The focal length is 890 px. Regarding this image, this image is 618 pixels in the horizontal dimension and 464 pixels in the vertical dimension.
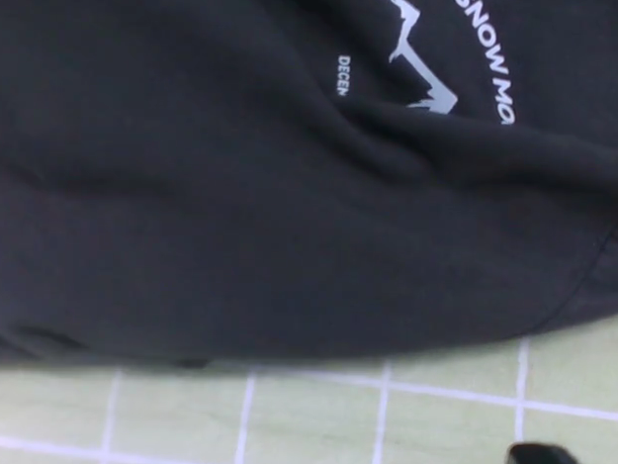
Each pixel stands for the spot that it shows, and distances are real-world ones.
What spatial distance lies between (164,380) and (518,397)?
0.418 feet

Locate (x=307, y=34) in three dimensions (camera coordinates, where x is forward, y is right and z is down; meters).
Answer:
(0.352, -0.001, -0.077)

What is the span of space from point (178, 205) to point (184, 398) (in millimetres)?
71

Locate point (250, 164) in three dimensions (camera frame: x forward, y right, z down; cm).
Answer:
(33.6, -2.2, -2.5)

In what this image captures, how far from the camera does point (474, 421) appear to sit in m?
0.316

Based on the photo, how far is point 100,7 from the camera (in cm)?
35.4

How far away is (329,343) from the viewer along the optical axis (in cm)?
32.2

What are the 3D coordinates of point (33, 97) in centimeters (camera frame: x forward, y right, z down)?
(34.3, -10.4, -5.1)

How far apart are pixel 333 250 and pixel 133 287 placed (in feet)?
0.244

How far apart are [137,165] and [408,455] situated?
0.146 m

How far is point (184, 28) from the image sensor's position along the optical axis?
0.353 meters

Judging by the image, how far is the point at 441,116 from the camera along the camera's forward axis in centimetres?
33.6

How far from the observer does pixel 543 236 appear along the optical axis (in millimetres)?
329

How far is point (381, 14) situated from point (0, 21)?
0.146 meters

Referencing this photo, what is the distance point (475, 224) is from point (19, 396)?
17.7 centimetres

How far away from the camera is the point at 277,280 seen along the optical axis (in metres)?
0.328

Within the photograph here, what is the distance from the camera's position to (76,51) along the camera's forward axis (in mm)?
349

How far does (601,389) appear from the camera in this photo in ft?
1.047
